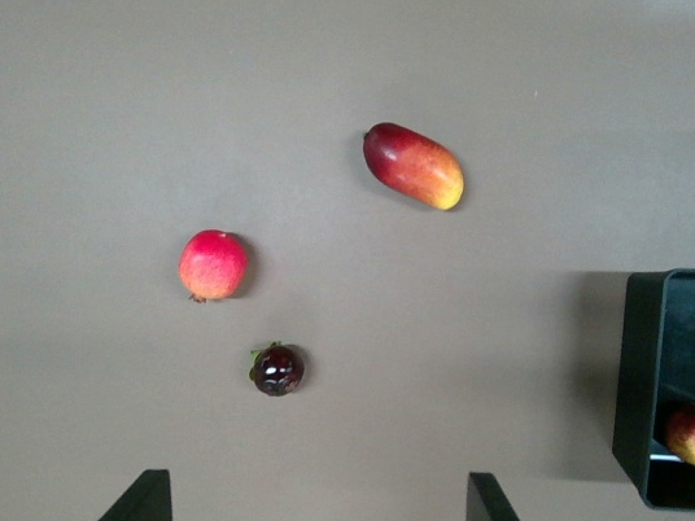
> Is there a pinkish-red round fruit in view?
yes
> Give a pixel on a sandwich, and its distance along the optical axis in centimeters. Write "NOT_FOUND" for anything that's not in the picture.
NOT_FOUND
